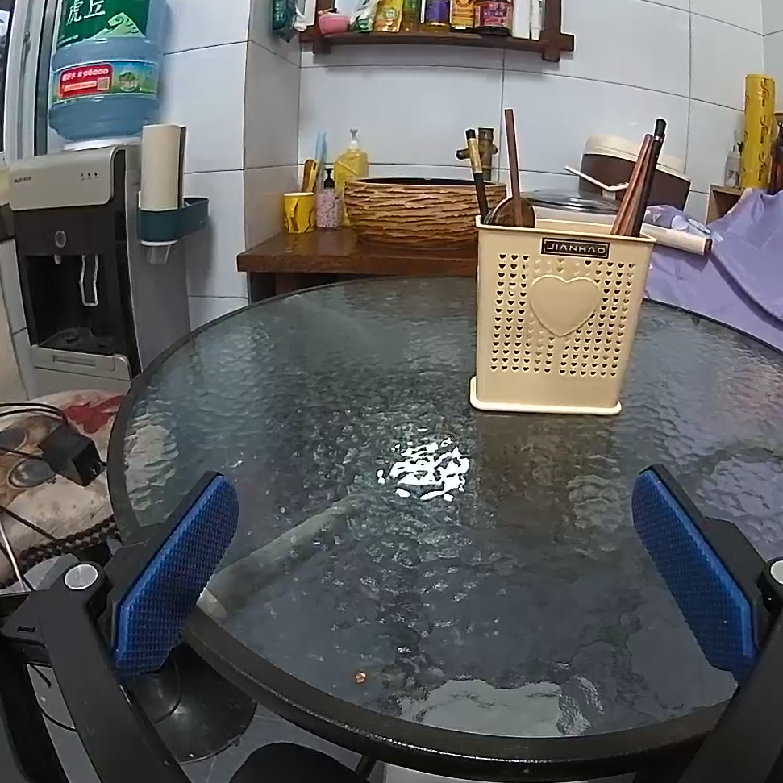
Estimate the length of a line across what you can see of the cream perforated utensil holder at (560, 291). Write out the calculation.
Real size ~ 13.1 cm
Opposite edges: (476, 313), (636, 320)
Size in pixels = sqrt((636 - 476)**2 + (320 - 313)**2) = 160 px
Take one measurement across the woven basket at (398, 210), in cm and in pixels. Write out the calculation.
Real size ~ 14.7 cm
Opposite edges: (411, 178), (411, 247)
Size in pixels = 247 - 178 = 69 px
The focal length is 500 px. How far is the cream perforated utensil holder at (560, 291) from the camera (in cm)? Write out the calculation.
Depth = focal length * real size / size in pixels = 500 * 13.1 / 160 = 40.9 cm
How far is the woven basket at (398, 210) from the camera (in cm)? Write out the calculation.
Depth = focal length * real size / size in pixels = 500 * 14.7 / 69 = 106.5 cm
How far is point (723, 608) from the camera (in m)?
0.06
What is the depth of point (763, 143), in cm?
112.7
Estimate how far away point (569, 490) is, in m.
0.32
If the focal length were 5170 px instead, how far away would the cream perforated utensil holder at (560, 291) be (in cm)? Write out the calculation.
Depth = focal length * real size / size in pixels = 5170 * 13.1 / 160 = 423.3 cm
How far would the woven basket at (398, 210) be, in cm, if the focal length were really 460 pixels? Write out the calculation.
Depth = focal length * real size / size in pixels = 460 * 14.7 / 69 = 98.0 cm
